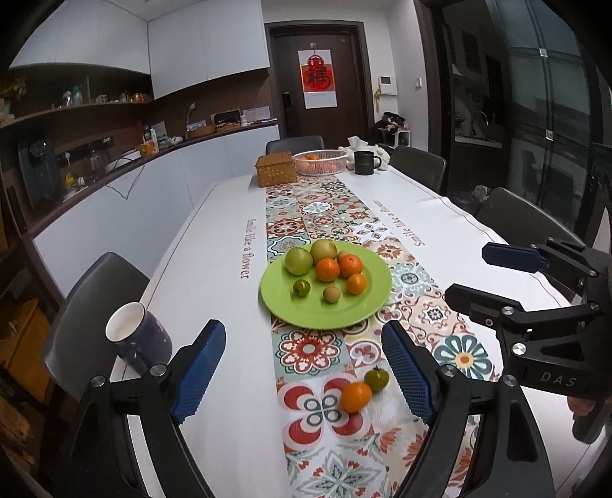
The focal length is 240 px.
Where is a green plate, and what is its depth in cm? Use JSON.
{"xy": [309, 312], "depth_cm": 34.2}
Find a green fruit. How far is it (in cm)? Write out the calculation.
Pixel: (298, 260)
Edges: (286, 254), (309, 268)
Apparent span = √((309 − 286)² + (268 − 254)²) = 27 px
Physical span ≈ 4.7 cm
Distance from the camera = focal length × physical span / apparent span = 240 × 4.7 / 27 = 41.8 cm
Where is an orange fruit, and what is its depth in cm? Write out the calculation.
Pixel: (326, 270)
Edges: (318, 278), (336, 261)
Apparent span = √((336 − 318)² + (278 − 261)²) = 25 px
Physical span ≈ 4.0 cm
Distance from the camera = focal length × physical span / apparent span = 240 × 4.0 / 25 = 38.4 cm
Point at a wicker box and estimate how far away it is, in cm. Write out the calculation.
Pixel: (275, 168)
Edges: (257, 172), (294, 165)
Apparent span = √((294 − 257)² + (172 − 165)²) = 38 px
Physical span ≈ 14.8 cm
Distance from the camera = focal length × physical span / apparent span = 240 × 14.8 / 38 = 93.5 cm
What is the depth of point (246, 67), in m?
1.333
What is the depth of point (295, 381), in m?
0.261
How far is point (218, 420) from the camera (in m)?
0.220
